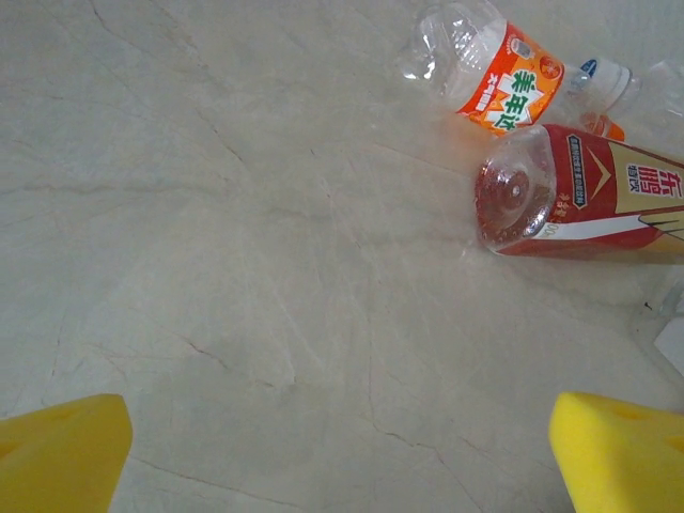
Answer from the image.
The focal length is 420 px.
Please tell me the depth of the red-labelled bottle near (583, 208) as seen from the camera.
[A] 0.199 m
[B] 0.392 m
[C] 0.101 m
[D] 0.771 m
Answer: [A]
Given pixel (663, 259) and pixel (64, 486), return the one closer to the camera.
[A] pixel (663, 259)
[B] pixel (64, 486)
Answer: [B]
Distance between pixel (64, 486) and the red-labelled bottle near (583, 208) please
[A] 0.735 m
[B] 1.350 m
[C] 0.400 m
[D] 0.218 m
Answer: [D]
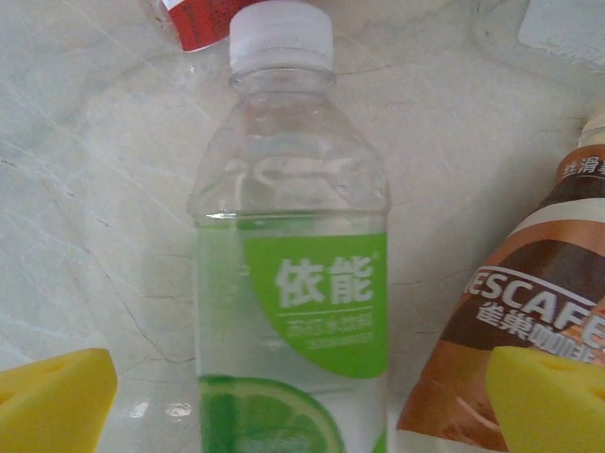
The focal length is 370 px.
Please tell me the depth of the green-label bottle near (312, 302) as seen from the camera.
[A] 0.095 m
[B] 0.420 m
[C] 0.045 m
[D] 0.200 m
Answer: [A]
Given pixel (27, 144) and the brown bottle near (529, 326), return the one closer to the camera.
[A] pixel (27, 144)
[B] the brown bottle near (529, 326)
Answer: [B]
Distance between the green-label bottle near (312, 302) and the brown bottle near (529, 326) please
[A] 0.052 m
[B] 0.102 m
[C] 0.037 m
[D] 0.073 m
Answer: [D]
